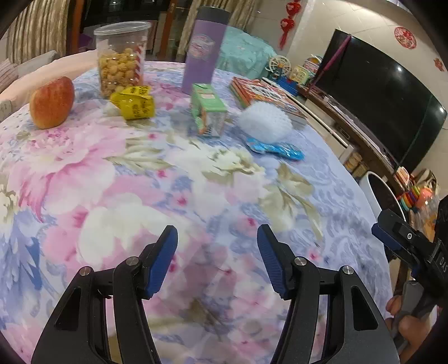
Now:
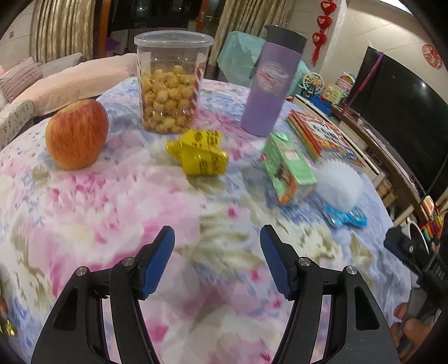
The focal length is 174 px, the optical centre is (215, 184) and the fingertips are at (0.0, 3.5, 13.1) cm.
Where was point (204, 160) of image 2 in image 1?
[135, 103]
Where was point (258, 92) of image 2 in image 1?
[191, 60]
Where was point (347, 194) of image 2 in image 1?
[267, 125]
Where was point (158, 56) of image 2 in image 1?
[112, 41]
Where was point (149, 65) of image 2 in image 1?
[106, 49]
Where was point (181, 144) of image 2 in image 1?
[119, 94]
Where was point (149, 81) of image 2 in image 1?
[105, 60]
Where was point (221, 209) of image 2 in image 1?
[144, 134]
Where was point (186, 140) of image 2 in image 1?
[124, 92]
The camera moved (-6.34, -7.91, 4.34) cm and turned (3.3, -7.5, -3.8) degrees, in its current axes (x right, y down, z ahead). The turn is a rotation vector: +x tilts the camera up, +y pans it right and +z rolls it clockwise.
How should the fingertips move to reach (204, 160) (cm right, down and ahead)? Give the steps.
Same point in image 1: (135, 103)
Lens distortion: too large to triangulate
Depth by eye ≈ 17.6 cm
Right of the camera = (x - centre x) × depth / focal length = (204 - 215) × 17.6 / 174 = -1.1 cm
Down from the camera = (y - centre y) × depth / focal length = (160 - 184) × 17.6 / 174 = -2.4 cm
From the fingertips = (right, down, depth) - fingertips = (-1.1, -2.4, 17.6) - (0.0, 3.5, 13.1) = (-1.1, -5.9, 4.5) cm
Between the fingers? no
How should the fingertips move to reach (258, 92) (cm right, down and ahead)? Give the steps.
Same point in image 1: (191, 60)
Lens distortion: too large to triangulate
Depth by eye ≈ 23.9 cm
Right of the camera ≈ 6.6 cm
Down from the camera ≈ -14.4 cm
From the fingertips = (right, down, depth) - fingertips = (6.6, -14.4, 23.9) - (0.0, 3.5, 13.1) = (6.6, -17.9, 10.8) cm
Between the fingers? no
